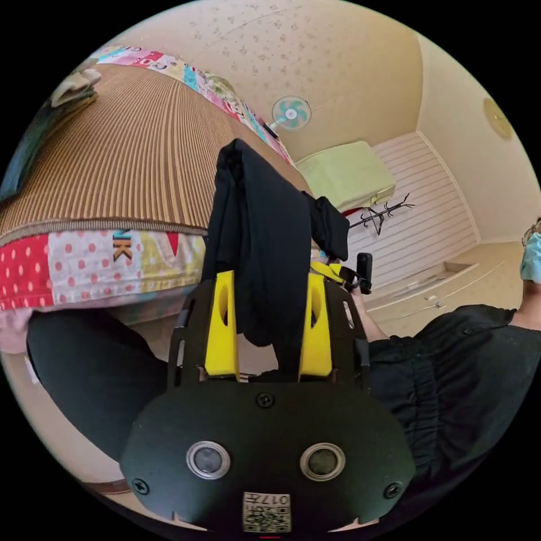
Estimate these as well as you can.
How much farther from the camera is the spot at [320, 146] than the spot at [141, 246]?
It's 61.2 inches farther away.
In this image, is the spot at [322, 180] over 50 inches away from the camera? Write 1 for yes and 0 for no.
1
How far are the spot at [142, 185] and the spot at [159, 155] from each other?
Straight line: 3.6 inches.
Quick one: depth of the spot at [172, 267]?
Approximately 7.7 inches.
